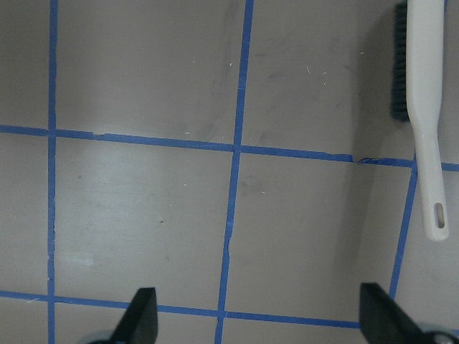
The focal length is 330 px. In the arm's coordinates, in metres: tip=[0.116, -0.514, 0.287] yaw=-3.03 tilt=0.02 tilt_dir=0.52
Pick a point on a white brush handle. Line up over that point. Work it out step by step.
White brush handle: at (426, 13)
Going straight down, the gripper lands at: (244, 193)
Gap right in the image ≈ 0.201 m
Gap up in the image ≈ 0.207 m
Image right, in the arm's axes = (cos(yaw), sin(yaw)) = (cos(-3.03), sin(-3.03)) = (-0.994, -0.111)
Image up, in the arm's axes = (-sin(yaw), cos(yaw)) = (0.111, -0.994)
Move = gap right × image right + gap up × image up = 0.201 × (-0.994, -0.111) + 0.207 × (0.111, -0.994) = (-0.177, -0.228) m
Target = tip + move = (0.116, -0.514) + (-0.177, -0.228) = (-0.061, -0.742) m
Distance to move = √((-0.177)² + (-0.228)²) = 0.289 m
Lined up to begin with (within 0.02 m)? 0.289 ≥ 0.02, so no
